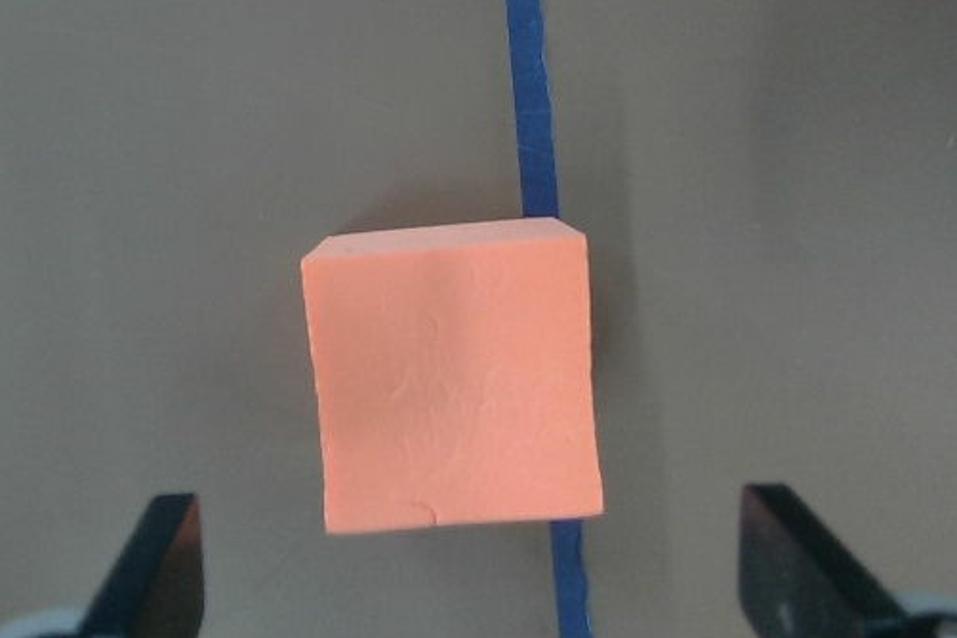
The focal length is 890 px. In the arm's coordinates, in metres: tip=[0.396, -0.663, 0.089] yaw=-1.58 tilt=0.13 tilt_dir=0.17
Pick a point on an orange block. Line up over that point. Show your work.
Orange block: pixel (450, 376)
Spot straight below the gripper: (459, 468)
Offset right in the picture ≈ -0.002 m
Offset up in the picture ≈ 0.020 m
Picture right, in the arm's axes = (cos(yaw), sin(yaw)) = (cos(-1.58), sin(-1.58)) = (-0.009, -1.000)
Picture up, in the arm's axes = (-sin(yaw), cos(yaw)) = (1.000, -0.009)
Move = offset right × picture right + offset up × picture up = -0.002 × (-0.009, -1.000) + 0.020 × (1.000, -0.009) = (0.020, 0.002) m
Target = tip + move = (0.396, -0.663) + (0.020, 0.002) = (0.416, -0.661) m
Distance to move = √(0.020² + 0.002²) = 0.02010 m
Lined up already (within 0.02 m)? 0.02010 ≥ 0.02, so no
